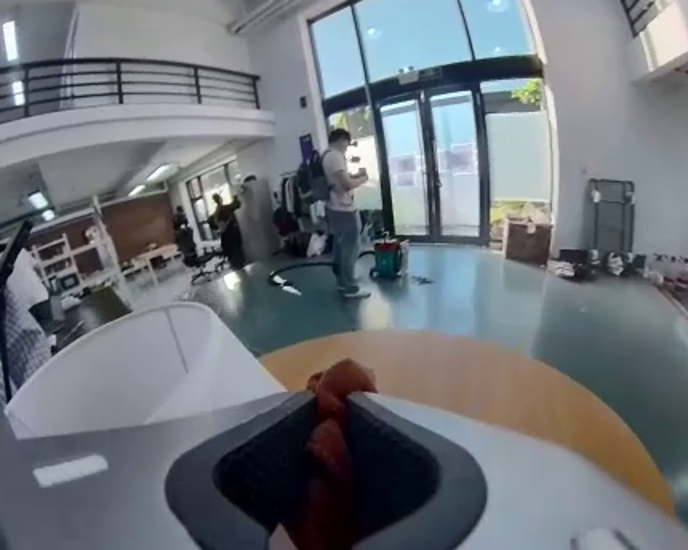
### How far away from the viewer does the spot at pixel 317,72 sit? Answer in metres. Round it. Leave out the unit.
3.5

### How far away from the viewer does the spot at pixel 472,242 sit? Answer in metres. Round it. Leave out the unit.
3.5

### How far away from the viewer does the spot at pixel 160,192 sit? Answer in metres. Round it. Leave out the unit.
5.1

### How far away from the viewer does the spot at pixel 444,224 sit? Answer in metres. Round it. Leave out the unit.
3.6

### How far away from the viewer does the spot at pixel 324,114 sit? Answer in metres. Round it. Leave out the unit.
3.7

